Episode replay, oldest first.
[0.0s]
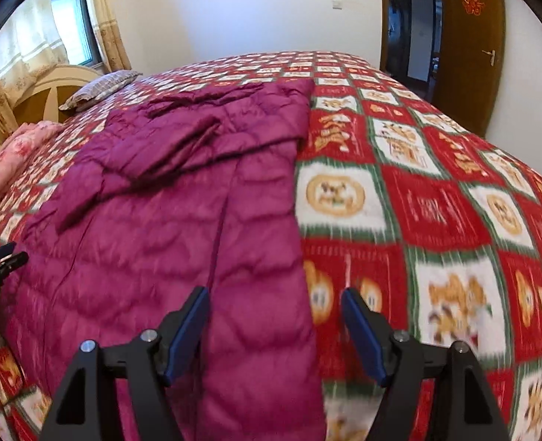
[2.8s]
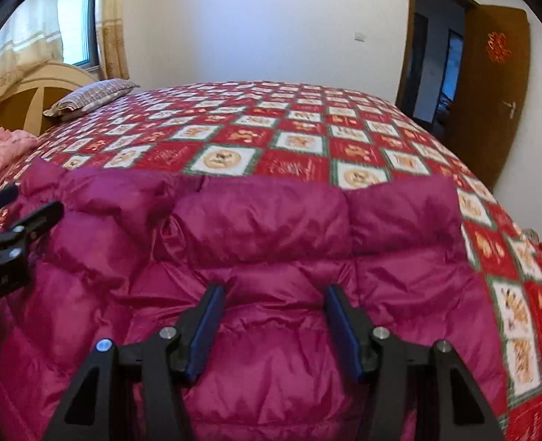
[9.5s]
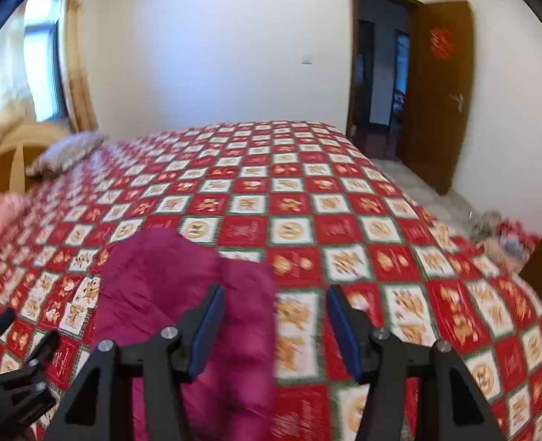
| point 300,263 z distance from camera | 38.4 cm |
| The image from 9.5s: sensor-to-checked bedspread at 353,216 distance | 48.3 cm |
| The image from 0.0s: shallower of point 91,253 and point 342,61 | point 91,253 |
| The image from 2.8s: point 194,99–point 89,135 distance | 37.1 cm |
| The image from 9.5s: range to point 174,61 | 160.5 cm |
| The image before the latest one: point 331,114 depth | 53.3 cm |
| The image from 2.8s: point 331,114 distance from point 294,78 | 156.2 cm |
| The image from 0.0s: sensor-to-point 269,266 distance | 12.8 cm |
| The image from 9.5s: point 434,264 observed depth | 35.2 cm |
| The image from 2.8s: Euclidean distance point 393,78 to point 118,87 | 222.6 cm |
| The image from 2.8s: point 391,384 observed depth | 4.4 cm |
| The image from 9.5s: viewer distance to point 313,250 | 40.7 cm |
